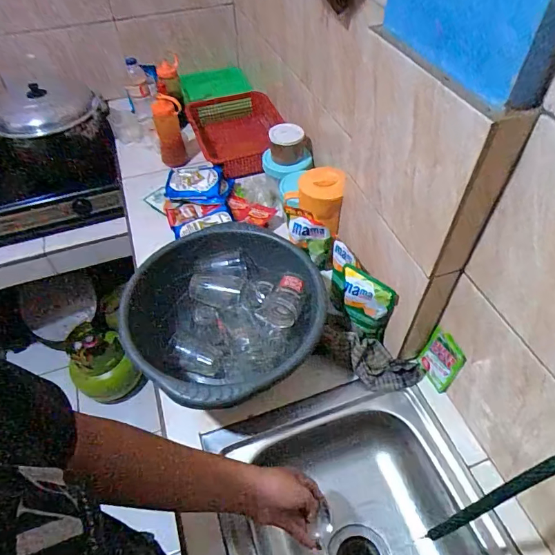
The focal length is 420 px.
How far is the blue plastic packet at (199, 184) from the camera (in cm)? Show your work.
Endpoints: (165, 184), (233, 184)
True size: about 18.9 cm
Size in the image = 233 - 165 = 68 px
Depth = focal length * true size / size in the image = 420 * 18.9 / 68 = 116.7 cm
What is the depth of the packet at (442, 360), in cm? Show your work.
Endpoints: (454, 339), (428, 378)
True size: about 8.5 cm
Size in the image = sqrt((454 - 428)^2 + (378 - 339)^2) = 47 px
Depth = focal length * true size / size in the image = 420 * 8.5 / 47 = 76.0 cm
